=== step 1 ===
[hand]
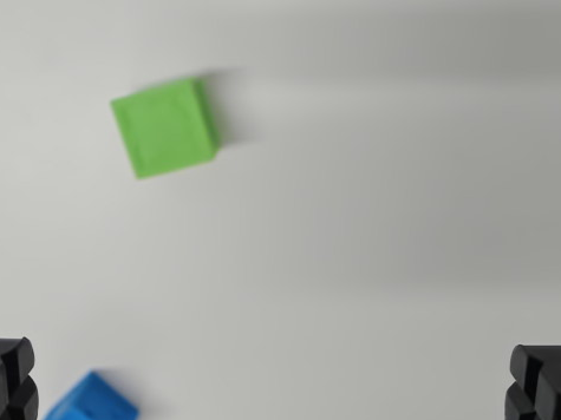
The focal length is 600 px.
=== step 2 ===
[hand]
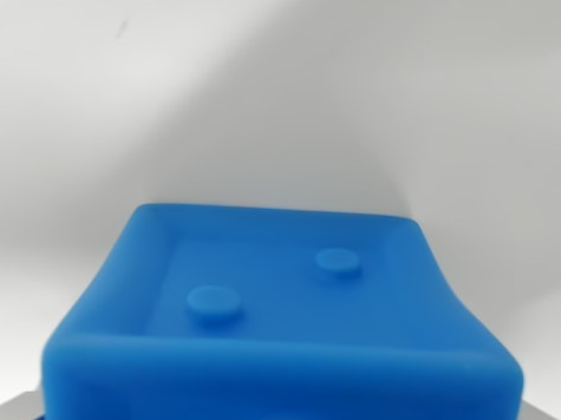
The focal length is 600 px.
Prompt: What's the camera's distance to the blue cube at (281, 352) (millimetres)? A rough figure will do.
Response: The camera is 72 millimetres from the blue cube at (281, 352).

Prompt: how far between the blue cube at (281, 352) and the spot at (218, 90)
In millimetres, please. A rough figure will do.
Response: Roughly 52 millimetres.

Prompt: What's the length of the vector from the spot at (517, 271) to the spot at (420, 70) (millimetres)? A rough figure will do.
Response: ~44 millimetres

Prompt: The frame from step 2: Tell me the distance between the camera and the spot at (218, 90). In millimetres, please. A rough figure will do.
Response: Its depth is about 106 millimetres.

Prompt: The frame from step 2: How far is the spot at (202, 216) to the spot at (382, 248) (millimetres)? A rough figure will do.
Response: ~32 millimetres

